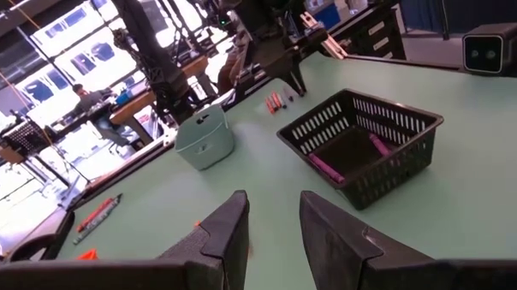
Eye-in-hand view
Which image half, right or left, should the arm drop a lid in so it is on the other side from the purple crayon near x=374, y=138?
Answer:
left
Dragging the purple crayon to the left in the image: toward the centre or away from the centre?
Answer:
toward the centre
